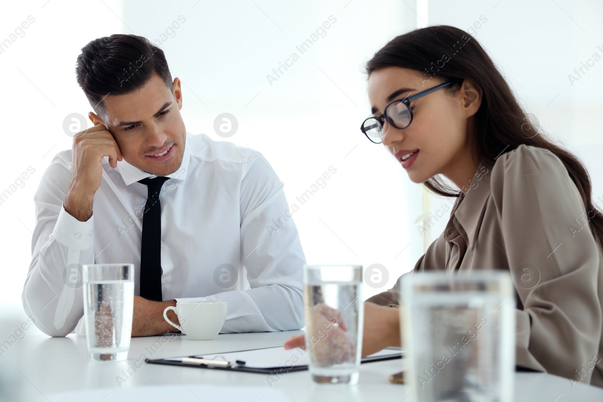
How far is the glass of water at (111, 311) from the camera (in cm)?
232.3
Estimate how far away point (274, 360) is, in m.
2.292
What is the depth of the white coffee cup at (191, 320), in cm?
259.6
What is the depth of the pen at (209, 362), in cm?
227.7
